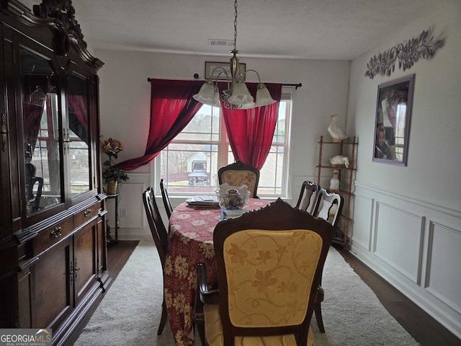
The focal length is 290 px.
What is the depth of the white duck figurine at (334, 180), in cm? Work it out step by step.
Edges: (335, 169), (334, 192)
Physical size ≈ 29.5 cm
Size in the image = sqrt((335 - 334)^2 + (192 - 169)^2) = 23 px
Distance from the camera = focal length * physical size / size in the image = 290 * 29.5 / 23 = 372.0 cm
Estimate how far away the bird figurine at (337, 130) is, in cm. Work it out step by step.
Edges: (330, 115), (343, 140)
Physical size ≈ 36.4 cm
Size in the image = sqrt((343 - 330)^2 + (140 - 115)^2) = 28 px
Distance from the camera = focal length * physical size / size in the image = 290 * 36.4 / 28 = 377.0 cm
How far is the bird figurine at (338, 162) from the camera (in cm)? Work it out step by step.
Edges: (329, 160), (349, 163)
Physical size ≈ 26.0 cm
Size in the image = sqrt((349 - 329)^2 + (163 - 160)^2) = 20 px
Distance from the camera = focal length * physical size / size in the image = 290 * 26.0 / 20 = 377.0 cm
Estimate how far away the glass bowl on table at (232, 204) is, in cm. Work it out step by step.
Edges: (232, 188), (232, 218)
Physical size ≈ 22.4 cm
Size in the image = 218 - 188 = 30 px
Distance from the camera = focal length * physical size / size in the image = 290 * 22.4 / 30 = 216.5 cm
